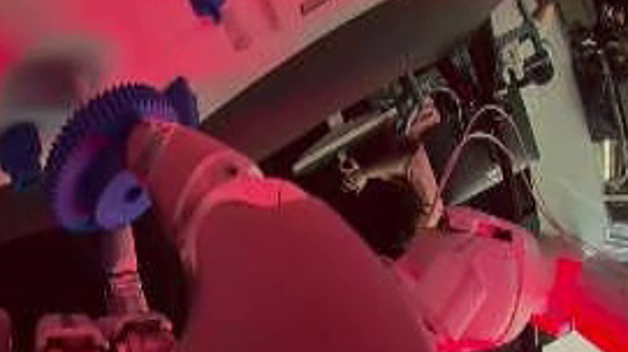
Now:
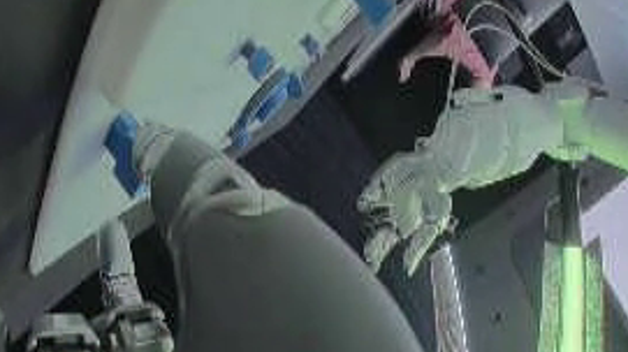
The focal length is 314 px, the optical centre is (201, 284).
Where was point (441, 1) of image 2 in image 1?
[411, 124]
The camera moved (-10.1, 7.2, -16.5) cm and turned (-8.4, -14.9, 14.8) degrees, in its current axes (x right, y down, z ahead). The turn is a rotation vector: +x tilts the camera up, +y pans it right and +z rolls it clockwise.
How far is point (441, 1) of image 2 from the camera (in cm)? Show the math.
Match in image 1: (411, 124)
Lens distortion: too large to triangulate
Depth ≈ 91.4 cm
